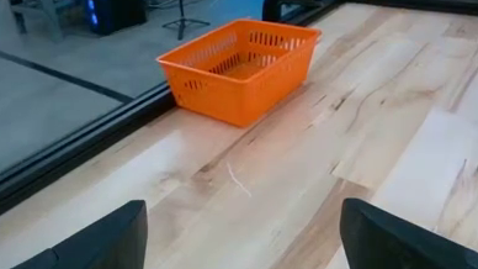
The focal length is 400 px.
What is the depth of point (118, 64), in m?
2.690
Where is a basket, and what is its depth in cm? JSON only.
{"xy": [239, 68], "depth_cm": 49.4}
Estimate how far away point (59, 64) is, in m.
2.771
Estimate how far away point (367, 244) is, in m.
0.090
